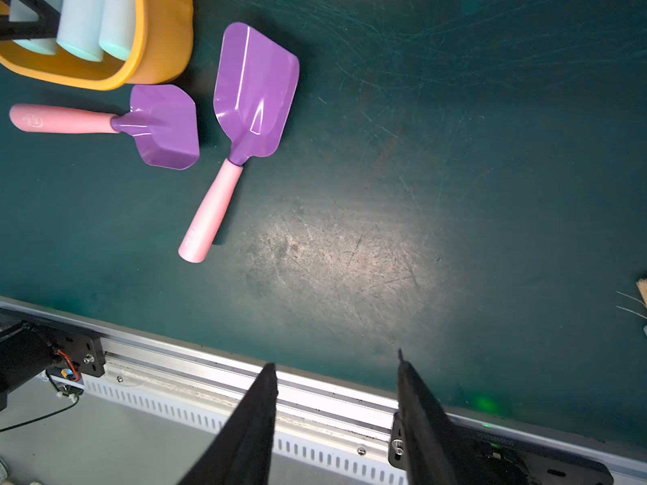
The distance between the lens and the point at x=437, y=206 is 22.4 cm.
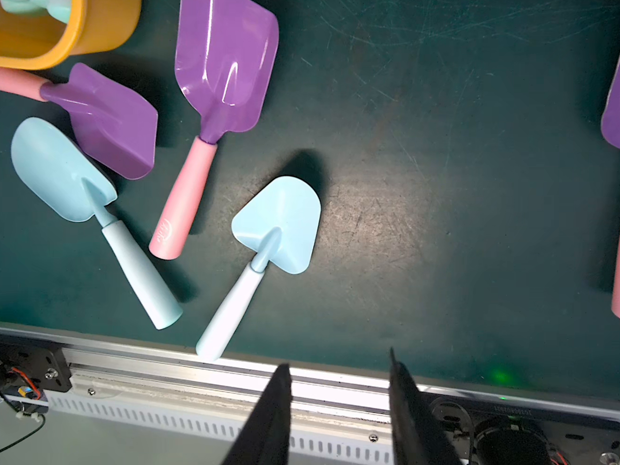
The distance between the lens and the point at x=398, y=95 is 21.1 cm.
